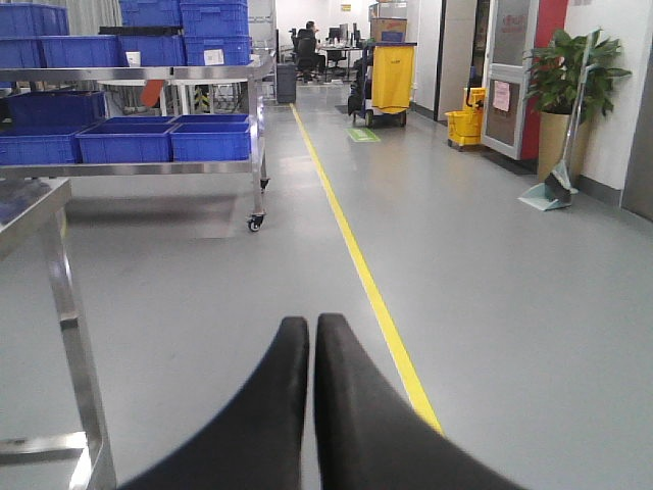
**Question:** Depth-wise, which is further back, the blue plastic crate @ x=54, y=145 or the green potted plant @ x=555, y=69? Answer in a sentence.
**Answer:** In terms of distance to the camera, between the blue plastic crate @ x=54, y=145 and the green potted plant @ x=555, y=69 the larger belongs to the green potted plant.

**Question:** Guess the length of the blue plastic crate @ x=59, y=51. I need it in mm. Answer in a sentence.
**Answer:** A ruler laid along the blue plastic crate @ x=59, y=51 would read about 359 mm.

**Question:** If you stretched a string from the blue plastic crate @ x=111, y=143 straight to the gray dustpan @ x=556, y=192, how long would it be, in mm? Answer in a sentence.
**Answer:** The distance from the blue plastic crate @ x=111, y=143 to the gray dustpan @ x=556, y=192 is 2630 mm.

